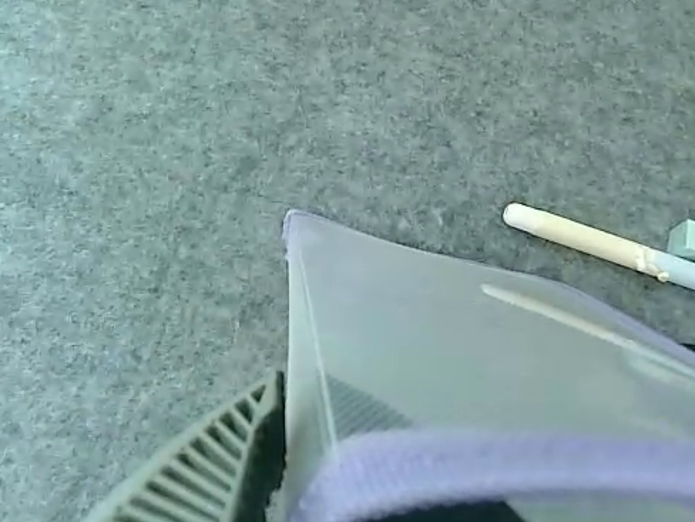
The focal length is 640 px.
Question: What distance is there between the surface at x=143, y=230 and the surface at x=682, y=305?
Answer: Around 25.2 cm.

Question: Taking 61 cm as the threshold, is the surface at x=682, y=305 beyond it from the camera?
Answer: no

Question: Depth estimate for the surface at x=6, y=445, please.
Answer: The depth is 24.5 cm.

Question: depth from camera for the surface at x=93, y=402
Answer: Its depth is about 25.5 cm.

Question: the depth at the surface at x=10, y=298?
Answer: Roughly 26.3 cm from the viewpoint.

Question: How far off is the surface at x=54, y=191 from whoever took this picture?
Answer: 28.1 cm.

